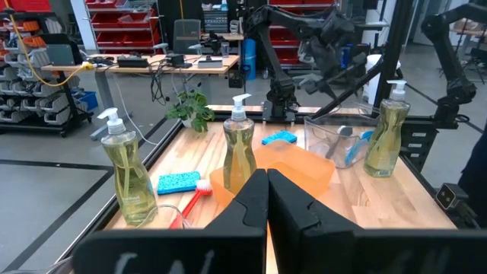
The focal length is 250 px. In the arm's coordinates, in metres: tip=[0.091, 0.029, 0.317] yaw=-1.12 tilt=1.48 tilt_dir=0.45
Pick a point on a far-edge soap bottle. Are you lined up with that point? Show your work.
Far-edge soap bottle: at (239, 164)
Spot straight below the gripper: below the picture
Error right in the picture ≈ -0.023 m
Error up in the picture ≈ 0.336 m
Picture right, in the arm's axes = (cos(yaw), sin(yaw)) = (cos(-1.12), sin(-1.12)) = (0.436, -0.900)
Picture up, in the arm's axes = (-sin(yaw), cos(yaw)) = (0.900, 0.436)
Move = error right × picture right + error up × picture up = -0.023 × (0.436, -0.900) + 0.336 × (0.900, 0.436) = (0.292, 0.167) m
Goal = tip + move = (0.091, 0.029) + (0.292, 0.167) = (0.383, 0.196) m
Distance to move = √(0.292² + 0.167²) = 0.336 m
Lined up (within 0.02 m)? 0.336 ≥ 0.02, so no
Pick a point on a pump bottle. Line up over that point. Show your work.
Pump bottle: at (134, 191)
Spot straight below the gripper: below the picture
Error right in the picture ≈ -0.231 m
Error up in the picture ≈ 0.304 m
Picture right, in the arm's axes = (cos(yaw), sin(yaw)) = (cos(-1.12), sin(-1.12)) = (0.436, -0.900)
Picture up, in the arm's axes = (-sin(yaw), cos(yaw)) = (0.900, 0.436)
Move = error right × picture right + error up × picture up = -0.231 × (0.436, -0.900) + 0.304 × (0.900, 0.436) = (0.173, 0.340) m
Goal = tip + move = (0.091, 0.029) + (0.173, 0.340) = (0.264, 0.369) m
Distance to move = √(0.173² + 0.340²) = 0.381 m
Already lined up (within 0.02 m)? 0.381 ≥ 0.02, so no
